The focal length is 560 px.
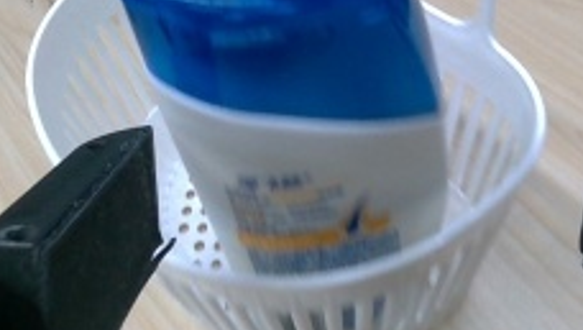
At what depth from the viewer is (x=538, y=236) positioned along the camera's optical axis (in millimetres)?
230

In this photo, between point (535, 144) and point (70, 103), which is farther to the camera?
point (70, 103)

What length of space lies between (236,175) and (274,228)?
0.065ft

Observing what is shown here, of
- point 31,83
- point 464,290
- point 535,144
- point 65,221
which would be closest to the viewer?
point 65,221

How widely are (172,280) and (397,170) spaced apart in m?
0.067

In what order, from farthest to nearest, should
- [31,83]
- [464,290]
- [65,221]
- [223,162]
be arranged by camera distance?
[464,290] → [31,83] → [223,162] → [65,221]

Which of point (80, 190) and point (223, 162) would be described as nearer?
point (80, 190)

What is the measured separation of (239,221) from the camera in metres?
0.125

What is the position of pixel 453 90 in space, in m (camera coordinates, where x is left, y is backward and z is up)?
(-0.054, -0.182, 0.025)

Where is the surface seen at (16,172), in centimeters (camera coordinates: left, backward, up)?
(13.4, -27.7, -0.3)

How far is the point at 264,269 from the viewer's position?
5.49 inches

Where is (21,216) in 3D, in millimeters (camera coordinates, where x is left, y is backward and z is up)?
(33, -70, -6)

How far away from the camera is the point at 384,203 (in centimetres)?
12.2

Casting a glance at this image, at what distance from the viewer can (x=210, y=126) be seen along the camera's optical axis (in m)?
0.098

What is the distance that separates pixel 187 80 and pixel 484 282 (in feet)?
0.563

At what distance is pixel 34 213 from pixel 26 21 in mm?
316

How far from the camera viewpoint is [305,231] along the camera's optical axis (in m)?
0.124

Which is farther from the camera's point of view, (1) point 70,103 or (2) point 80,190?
(1) point 70,103

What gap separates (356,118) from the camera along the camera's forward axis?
9.7cm

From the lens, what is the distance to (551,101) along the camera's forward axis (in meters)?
0.269

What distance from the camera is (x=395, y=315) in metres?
0.165

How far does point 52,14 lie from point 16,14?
0.197 meters

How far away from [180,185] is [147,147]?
166 millimetres
